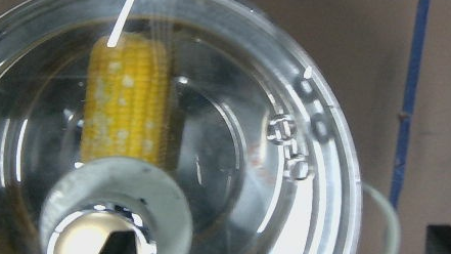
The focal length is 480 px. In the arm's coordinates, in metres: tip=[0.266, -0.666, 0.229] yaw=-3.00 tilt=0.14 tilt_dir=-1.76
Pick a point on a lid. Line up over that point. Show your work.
Lid: at (141, 103)
Going straight down, the gripper lands at: (247, 150)
Offset right in the picture ≈ -0.068 m
Offset up in the picture ≈ 0.040 m
Picture right, in the arm's axes = (cos(yaw), sin(yaw)) = (cos(-3.00), sin(-3.00)) = (-0.990, -0.141)
Picture up, in the arm's axes = (-sin(yaw), cos(yaw)) = (0.141, -0.990)
Move = offset right · picture right + offset up · picture up = -0.068 · (-0.990, -0.141) + 0.040 · (0.141, -0.990) = (0.073, -0.030) m
Goal = tip + move = (0.266, -0.666) + (0.073, -0.030) = (0.339, -0.696) m
Length of the move = √(0.073² + (-0.030)²) = 0.079 m
Lined up already (within 0.02 m)? 0.079 ≥ 0.02, so no
